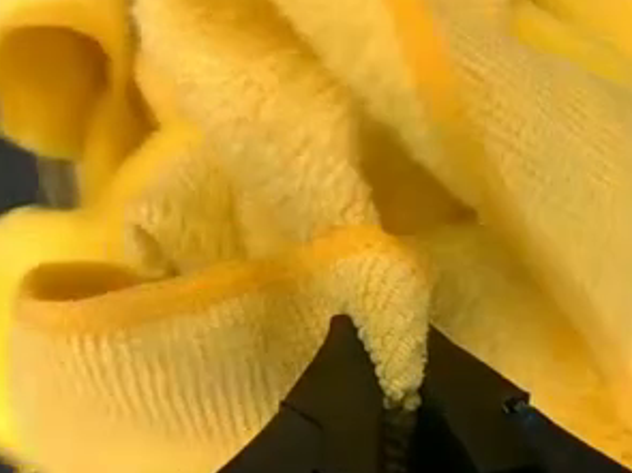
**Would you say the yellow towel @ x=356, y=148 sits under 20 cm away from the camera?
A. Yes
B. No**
A.

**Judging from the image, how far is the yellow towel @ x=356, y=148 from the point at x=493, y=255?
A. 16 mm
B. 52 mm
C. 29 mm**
C.

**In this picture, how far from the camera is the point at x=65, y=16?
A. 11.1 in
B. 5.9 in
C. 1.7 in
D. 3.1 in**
B.

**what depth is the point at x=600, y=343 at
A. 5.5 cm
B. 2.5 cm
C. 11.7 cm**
C.

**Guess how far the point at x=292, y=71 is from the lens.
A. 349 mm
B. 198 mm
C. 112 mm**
C.

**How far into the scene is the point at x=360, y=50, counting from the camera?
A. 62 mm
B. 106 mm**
B.

